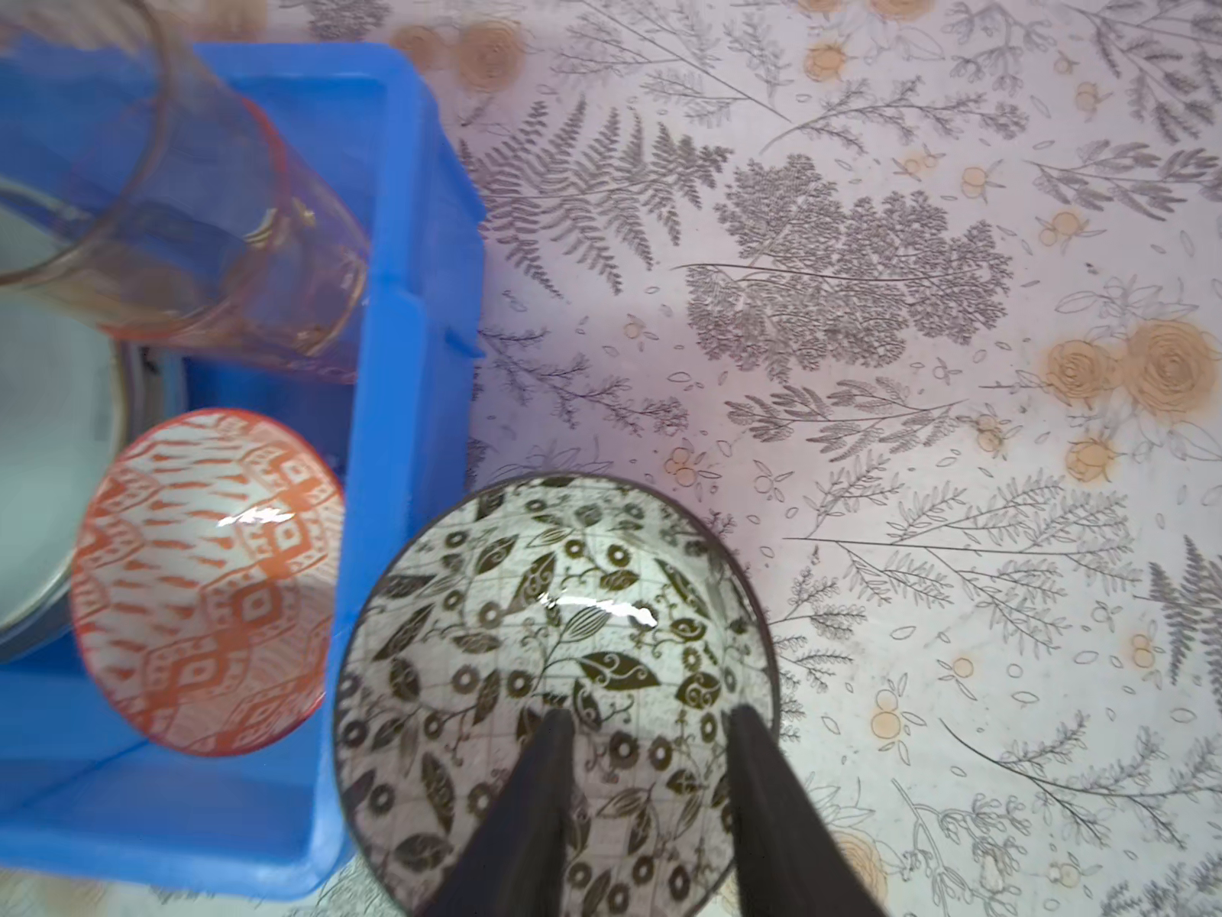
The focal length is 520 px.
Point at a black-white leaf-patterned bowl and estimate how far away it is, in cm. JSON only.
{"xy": [568, 597], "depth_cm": 18.4}
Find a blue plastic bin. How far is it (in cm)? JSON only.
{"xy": [49, 788], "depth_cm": 16.6}
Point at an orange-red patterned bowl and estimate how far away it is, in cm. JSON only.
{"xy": [207, 558], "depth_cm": 22.8}
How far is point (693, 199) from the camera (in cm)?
26.1
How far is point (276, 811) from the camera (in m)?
0.163
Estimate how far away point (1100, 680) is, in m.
0.230
